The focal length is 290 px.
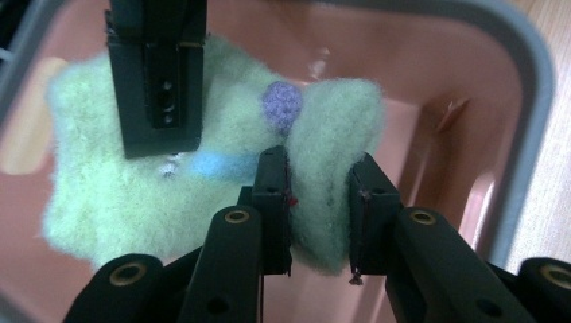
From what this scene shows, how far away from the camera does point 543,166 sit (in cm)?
15.6

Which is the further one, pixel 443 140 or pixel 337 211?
pixel 443 140

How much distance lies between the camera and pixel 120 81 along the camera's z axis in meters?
0.076

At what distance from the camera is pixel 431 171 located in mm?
169

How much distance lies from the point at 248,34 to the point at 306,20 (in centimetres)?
5.1

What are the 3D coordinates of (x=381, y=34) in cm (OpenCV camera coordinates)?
(4.3, -5.7, 13.0)

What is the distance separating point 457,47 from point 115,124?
0.131 meters

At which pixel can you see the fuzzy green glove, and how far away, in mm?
(202, 182), 91 mm

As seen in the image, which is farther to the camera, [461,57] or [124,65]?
[461,57]

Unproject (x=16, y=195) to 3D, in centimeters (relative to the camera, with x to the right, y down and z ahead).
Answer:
(-18.1, 2.3, 19.5)

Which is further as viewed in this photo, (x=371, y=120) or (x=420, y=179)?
(x=420, y=179)

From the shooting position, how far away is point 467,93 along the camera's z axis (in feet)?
0.452

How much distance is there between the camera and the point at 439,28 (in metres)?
0.113

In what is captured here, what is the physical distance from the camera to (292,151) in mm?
90

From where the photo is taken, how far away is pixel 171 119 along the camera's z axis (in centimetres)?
8.4

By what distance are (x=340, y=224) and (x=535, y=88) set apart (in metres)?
0.074

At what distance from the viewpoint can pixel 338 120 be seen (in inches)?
3.25

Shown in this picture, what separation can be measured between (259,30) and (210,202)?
12.3cm

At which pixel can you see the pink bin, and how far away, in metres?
(517, 81), 0.095 metres
